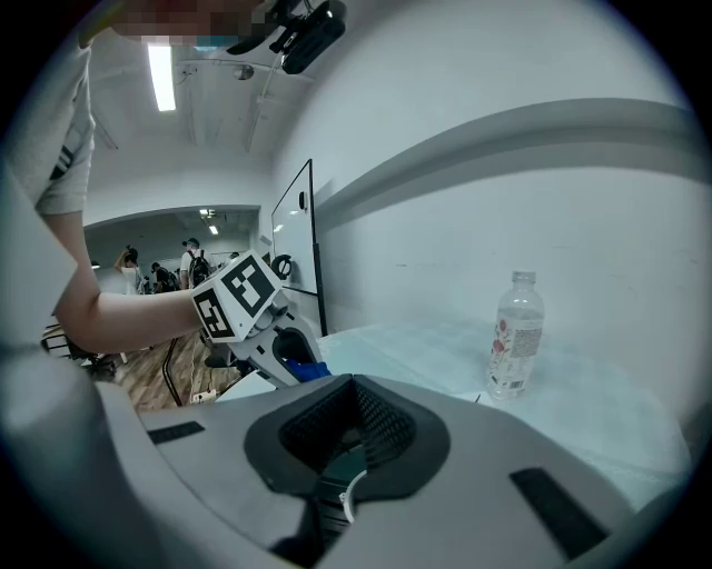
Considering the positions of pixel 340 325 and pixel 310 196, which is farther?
pixel 340 325

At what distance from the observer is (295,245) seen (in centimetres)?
125.4

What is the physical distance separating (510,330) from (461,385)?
0.16m

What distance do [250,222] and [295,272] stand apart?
3.66m

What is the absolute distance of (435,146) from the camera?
0.52 metres

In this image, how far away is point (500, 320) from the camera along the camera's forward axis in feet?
0.78

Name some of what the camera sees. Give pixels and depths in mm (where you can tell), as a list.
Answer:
- plastic bottle (515, 336)
- blue cloth (300, 370): 210 mm

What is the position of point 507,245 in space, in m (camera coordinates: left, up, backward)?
(-0.556, 0.162, -0.476)

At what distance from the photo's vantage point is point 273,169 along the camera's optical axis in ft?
7.72

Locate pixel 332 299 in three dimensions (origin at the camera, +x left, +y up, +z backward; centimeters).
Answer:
(21.9, -9.5, -156.1)

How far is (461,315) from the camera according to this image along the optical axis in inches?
26.02

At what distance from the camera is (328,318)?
1.67 meters

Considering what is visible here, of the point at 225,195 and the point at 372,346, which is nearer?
the point at 372,346

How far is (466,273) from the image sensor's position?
62.3 cm

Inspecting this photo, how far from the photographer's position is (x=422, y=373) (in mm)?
351

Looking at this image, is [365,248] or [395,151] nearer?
[395,151]

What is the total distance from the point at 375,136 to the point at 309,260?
815 mm

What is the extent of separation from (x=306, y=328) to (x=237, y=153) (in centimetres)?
349.2
